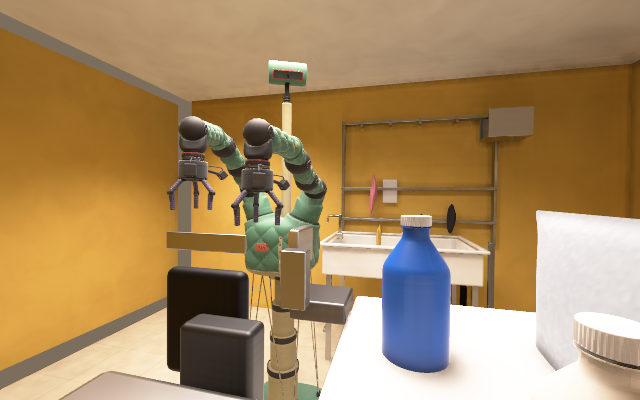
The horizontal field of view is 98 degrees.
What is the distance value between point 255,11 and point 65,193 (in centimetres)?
235.7

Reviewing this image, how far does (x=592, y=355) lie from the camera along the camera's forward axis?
0.178 metres

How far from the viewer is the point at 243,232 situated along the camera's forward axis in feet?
11.386

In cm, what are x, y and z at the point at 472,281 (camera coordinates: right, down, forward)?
(110.4, 59.0, 203.2)

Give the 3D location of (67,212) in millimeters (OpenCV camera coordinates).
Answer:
(-2330, 115, 2589)

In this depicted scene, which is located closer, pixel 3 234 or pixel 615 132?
pixel 3 234

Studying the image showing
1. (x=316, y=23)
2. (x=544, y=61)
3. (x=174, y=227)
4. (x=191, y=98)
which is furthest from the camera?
(x=174, y=227)

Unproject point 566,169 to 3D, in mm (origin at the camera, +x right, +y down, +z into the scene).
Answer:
(2324, -288, 2646)

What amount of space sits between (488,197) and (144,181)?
3.861 metres

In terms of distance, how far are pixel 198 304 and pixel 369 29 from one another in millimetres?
2257

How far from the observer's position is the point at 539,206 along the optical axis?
270.2cm

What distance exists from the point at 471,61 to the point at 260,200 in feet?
7.603

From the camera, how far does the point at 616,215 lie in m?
2.556

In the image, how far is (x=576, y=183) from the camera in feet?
8.621

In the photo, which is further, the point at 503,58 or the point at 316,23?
the point at 503,58

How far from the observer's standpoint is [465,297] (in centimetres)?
259.4

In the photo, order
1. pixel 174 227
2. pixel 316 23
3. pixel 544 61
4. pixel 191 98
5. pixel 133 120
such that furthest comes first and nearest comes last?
pixel 174 227 → pixel 191 98 → pixel 133 120 → pixel 544 61 → pixel 316 23

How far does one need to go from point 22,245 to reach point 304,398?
253.6 cm

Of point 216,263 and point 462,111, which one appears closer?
point 462,111

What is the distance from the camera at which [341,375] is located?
41.8 cm

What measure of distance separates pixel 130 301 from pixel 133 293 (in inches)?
3.49

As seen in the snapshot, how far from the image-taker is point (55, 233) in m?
2.498

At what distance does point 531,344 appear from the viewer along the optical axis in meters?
0.512
